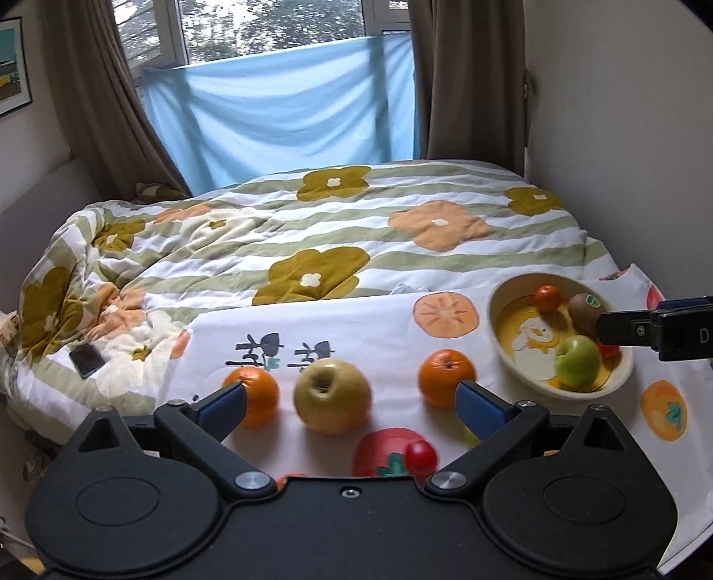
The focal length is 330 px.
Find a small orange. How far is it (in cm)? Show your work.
Location: (446, 367)
Endpoints: (426, 400), (462, 353)
Span in pixels = √((462 - 426)² + (400 - 353)²) = 59 px
True span ≈ 5.8 cm
Depth = focal length · true span / span in pixels = 330 · 5.8 / 59 = 32.4 cm
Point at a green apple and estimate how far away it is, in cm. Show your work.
Location: (333, 395)
Endpoints: (294, 387), (370, 406)
Span in pixels = √((370 - 294)² + (406 - 387)²) = 78 px
True span ≈ 7.1 cm
Depth = focal length · true span / span in pixels = 330 · 7.1 / 78 = 30.0 cm
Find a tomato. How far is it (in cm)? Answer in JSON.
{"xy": [548, 299], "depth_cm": 37.1}
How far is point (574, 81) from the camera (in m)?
0.795
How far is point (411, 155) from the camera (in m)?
1.569
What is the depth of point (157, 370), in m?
0.626
